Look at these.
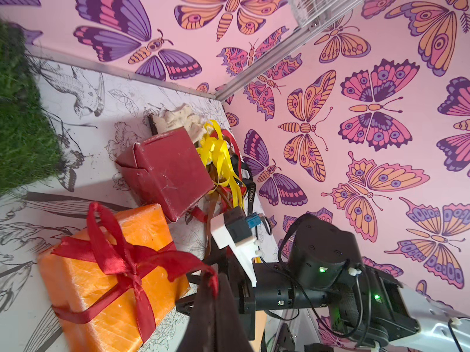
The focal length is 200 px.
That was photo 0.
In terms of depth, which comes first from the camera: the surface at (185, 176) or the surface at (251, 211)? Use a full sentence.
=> For the surface at (185, 176) versus the surface at (251, 211), closer to the camera is the surface at (185, 176).
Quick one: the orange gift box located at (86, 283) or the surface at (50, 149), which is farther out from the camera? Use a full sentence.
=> Measured from the camera, the farther of the surface at (50, 149) and the orange gift box located at (86, 283) is the surface at (50, 149).
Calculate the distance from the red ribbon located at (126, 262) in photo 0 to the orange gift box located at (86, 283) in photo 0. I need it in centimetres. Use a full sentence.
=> The actual distance between the red ribbon located at (126, 262) in photo 0 and the orange gift box located at (86, 283) in photo 0 is close to 4.0 cm.
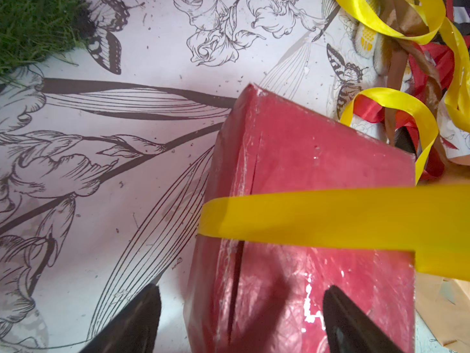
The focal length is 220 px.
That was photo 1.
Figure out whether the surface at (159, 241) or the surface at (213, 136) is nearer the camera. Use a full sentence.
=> Of the surface at (159, 241) and the surface at (213, 136), the one nearer the lens is the surface at (159, 241).
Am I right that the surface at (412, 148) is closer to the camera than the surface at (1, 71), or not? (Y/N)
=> N
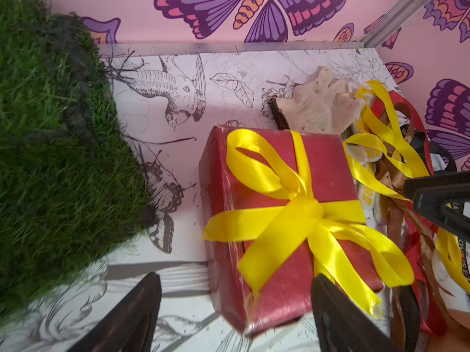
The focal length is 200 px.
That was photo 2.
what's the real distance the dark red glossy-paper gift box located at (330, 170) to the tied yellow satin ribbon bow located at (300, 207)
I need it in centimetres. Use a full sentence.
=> The distance separating the dark red glossy-paper gift box located at (330, 170) and the tied yellow satin ribbon bow located at (300, 207) is roughly 7.8 cm.
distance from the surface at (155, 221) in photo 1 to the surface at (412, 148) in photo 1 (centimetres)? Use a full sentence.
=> The 3D distance between the surface at (155, 221) in photo 1 and the surface at (412, 148) in photo 1 comes to 29.5 cm.
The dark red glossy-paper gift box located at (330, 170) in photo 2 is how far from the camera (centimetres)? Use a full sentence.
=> The camera sees the dark red glossy-paper gift box located at (330, 170) in photo 2 at a depth of 17.9 cm.
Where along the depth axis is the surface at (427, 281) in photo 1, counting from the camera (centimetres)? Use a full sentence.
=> The camera is separated from the surface at (427, 281) in photo 1 by 18.8 cm.
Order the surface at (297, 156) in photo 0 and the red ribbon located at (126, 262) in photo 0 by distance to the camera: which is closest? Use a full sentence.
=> Checking the surface at (297, 156) in photo 0 against the red ribbon located at (126, 262) in photo 0, the one with less depth is the red ribbon located at (126, 262) in photo 0.
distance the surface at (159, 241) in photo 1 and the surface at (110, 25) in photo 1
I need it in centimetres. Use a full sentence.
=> The distance from the surface at (159, 241) in photo 1 to the surface at (110, 25) in photo 1 is 16.6 cm.
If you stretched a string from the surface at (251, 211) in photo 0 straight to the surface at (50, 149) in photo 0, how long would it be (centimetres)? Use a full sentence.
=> Going straight from the surface at (251, 211) in photo 0 to the surface at (50, 149) in photo 0 covers 54.6 cm.
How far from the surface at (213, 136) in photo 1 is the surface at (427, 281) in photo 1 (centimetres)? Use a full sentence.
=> distance from the surface at (427, 281) in photo 1 to the surface at (213, 136) in photo 1 is roughly 22.8 cm
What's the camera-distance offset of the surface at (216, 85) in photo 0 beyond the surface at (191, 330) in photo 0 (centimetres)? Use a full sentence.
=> Behind the surface at (191, 330) in photo 0, at a greater camera distance, sits the surface at (216, 85) in photo 0, by 66.7 cm.
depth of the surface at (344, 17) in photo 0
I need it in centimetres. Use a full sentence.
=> The surface at (344, 17) in photo 0 has a depth from the camera of 59.7 cm.
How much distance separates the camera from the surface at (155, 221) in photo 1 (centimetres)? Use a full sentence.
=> The range from the camera to the surface at (155, 221) in photo 1 is 16.6 cm.
